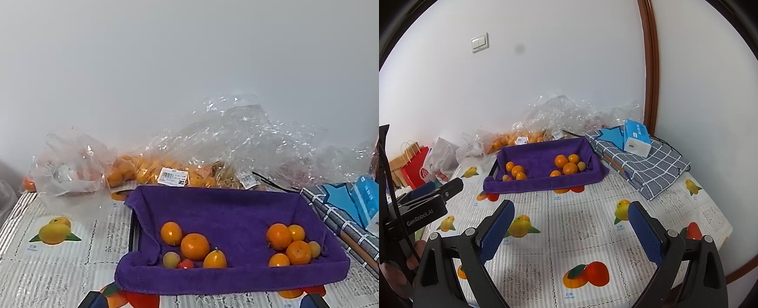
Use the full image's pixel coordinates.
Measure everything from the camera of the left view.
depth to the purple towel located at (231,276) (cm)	30.1
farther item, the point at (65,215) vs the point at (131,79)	point at (131,79)
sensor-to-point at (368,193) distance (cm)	47.4
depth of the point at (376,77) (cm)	62.5
